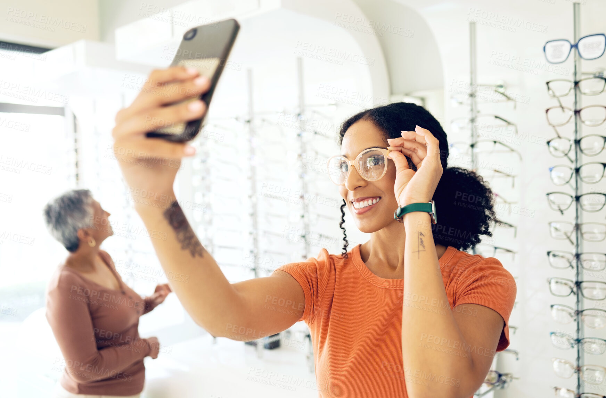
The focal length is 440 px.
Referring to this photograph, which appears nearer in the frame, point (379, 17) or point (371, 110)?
point (371, 110)

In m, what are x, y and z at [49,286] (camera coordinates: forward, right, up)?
(2.15, -1.24, -0.43)

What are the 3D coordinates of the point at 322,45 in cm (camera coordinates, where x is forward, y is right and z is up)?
(276, 12, 96)

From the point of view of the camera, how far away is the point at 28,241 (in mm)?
4430

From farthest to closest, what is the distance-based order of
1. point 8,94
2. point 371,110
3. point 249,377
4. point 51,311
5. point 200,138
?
point 8,94 > point 200,138 > point 249,377 > point 51,311 > point 371,110

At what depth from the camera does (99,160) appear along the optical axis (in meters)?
4.06

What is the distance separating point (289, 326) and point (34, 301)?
445cm

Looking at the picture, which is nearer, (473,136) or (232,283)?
(232,283)

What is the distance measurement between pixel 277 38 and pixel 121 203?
2456mm

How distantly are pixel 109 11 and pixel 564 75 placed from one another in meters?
4.73

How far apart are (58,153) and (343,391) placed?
440 cm

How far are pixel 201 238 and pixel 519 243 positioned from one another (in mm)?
2364

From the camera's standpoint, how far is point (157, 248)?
0.74m

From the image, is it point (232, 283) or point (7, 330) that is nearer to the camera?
point (232, 283)

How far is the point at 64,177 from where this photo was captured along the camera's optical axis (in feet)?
14.9

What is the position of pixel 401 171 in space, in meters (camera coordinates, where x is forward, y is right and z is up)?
(1.17, 0.26, 0.07)

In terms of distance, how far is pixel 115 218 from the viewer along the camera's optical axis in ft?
14.4

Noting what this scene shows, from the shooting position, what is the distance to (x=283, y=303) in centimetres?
115

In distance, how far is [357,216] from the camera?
1293 millimetres

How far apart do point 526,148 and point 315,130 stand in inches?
52.8

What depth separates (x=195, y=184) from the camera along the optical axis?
3.51 m

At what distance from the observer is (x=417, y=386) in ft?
3.06

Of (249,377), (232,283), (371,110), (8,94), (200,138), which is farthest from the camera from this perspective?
(8,94)
